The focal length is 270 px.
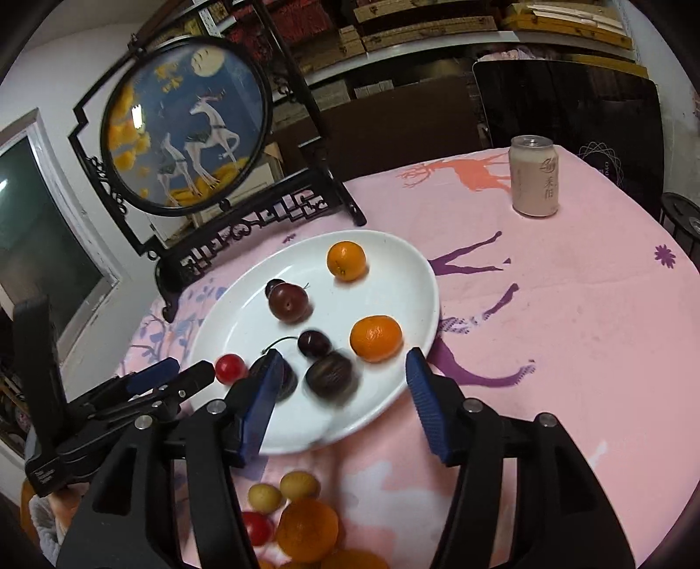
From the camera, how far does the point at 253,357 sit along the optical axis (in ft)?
0.84

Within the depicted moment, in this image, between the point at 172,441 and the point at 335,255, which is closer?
the point at 172,441

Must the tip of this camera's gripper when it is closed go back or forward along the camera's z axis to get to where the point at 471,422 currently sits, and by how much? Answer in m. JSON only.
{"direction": "back", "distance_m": 0.060}

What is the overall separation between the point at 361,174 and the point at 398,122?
0.906 ft

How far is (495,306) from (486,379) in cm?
6.7

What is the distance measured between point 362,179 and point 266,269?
30.3cm

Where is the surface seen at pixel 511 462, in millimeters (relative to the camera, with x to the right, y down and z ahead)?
(101, 108, 115)

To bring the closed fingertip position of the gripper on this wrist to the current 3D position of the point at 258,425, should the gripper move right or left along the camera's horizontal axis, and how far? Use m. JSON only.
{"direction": "left", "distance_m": 0.033}

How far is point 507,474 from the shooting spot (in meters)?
0.11

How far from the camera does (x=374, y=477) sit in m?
0.14

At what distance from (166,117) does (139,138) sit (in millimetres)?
58

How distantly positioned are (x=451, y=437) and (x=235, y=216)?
43.8 centimetres

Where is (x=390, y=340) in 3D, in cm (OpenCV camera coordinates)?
(3.1, 3.9, 18.8)

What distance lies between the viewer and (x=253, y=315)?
30.6 cm

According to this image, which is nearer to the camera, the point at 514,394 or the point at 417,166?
the point at 514,394

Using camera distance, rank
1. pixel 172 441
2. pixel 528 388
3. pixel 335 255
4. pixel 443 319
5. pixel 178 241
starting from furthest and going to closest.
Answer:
pixel 178 241
pixel 335 255
pixel 443 319
pixel 528 388
pixel 172 441

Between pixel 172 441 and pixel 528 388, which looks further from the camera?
pixel 528 388

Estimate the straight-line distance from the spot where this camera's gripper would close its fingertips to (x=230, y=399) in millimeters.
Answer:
63

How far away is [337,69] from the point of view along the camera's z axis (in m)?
0.80

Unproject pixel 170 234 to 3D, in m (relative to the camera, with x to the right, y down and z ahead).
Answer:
(-0.967, -0.283, 1.235)

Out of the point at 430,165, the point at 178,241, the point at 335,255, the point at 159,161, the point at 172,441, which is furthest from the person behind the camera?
the point at 430,165

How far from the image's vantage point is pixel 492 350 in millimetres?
177

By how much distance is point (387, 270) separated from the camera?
272 millimetres

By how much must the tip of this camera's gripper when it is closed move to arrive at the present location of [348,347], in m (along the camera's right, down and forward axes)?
(0.000, 0.016, 0.098)

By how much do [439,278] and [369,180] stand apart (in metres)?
0.33

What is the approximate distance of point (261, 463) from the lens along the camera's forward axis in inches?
6.78

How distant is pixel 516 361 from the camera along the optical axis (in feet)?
0.53
